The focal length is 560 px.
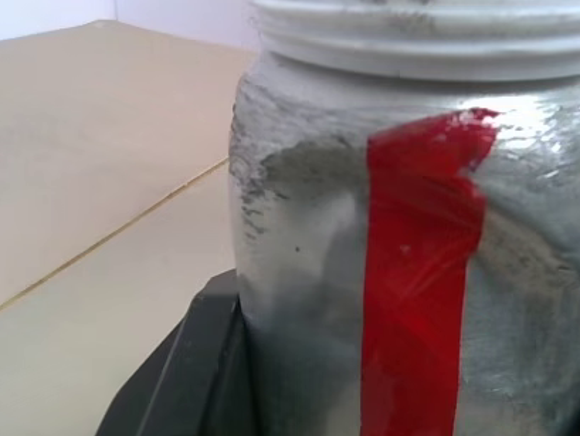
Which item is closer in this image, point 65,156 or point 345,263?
point 345,263

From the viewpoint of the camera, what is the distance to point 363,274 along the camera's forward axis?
60 millimetres

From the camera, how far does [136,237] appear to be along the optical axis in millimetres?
313

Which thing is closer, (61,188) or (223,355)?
(223,355)

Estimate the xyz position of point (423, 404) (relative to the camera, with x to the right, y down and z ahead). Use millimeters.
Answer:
(16, 22, 63)

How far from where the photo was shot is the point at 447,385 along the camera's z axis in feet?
0.202

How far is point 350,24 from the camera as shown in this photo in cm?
5.6

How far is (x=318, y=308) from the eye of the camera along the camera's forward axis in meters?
0.064

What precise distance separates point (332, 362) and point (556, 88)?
3.9cm

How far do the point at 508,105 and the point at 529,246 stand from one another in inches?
0.58

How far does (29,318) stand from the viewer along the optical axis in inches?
10.03

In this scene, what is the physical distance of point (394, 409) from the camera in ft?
0.211

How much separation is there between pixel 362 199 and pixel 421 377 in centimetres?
2.2

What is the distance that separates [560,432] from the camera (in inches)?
2.72

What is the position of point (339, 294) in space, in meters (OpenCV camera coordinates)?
(0.006, 0.009, 0.062)

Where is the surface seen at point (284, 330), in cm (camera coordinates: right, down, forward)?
(-0.1, 1.4, 6.8)

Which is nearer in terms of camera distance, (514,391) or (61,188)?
(514,391)

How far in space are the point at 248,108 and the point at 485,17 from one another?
0.092ft

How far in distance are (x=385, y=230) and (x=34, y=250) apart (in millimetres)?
276

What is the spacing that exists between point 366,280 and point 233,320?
2.2cm

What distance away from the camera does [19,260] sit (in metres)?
0.289
